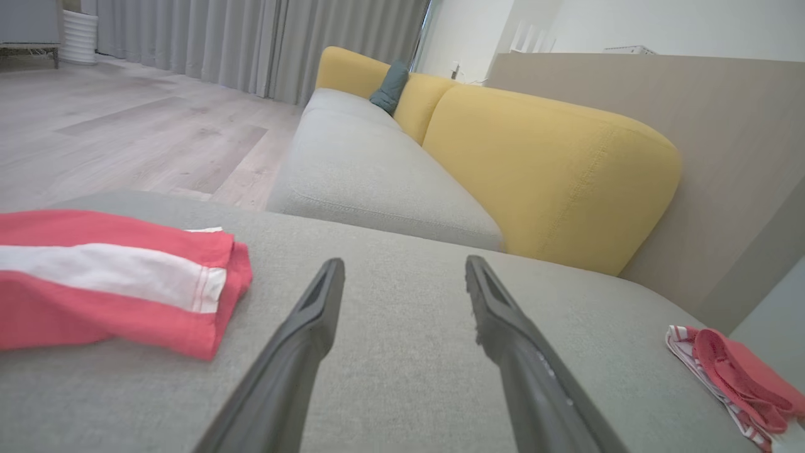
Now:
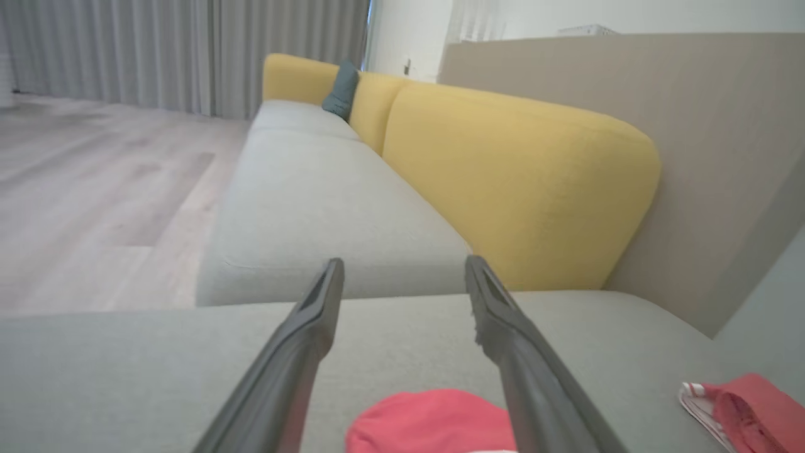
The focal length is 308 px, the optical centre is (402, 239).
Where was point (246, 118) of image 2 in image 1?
[296, 103]
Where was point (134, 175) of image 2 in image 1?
[197, 136]
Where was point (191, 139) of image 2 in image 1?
[246, 115]
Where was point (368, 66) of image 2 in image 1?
[417, 67]
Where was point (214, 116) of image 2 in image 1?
[267, 97]
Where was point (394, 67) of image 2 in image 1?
[442, 71]
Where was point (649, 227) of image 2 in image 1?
[665, 228]
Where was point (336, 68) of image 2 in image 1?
[387, 66]
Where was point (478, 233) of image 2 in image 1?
[506, 214]
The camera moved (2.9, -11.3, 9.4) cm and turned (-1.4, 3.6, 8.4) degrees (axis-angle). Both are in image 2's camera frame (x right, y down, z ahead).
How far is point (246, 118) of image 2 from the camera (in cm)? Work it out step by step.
Match in image 1: (296, 103)
Lens distortion: small
Without the rotation = (296, 103) rotated by (1.4, -3.6, -8.4) degrees = (252, 109)
Parallax in y = 109 − 118 = -9 px, too small to triangulate
Depth by eye ≈ 324.0 cm
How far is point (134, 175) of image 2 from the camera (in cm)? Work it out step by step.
Match in image 1: (197, 136)
Lens distortion: too large to triangulate
Depth by eye ≈ 148.0 cm
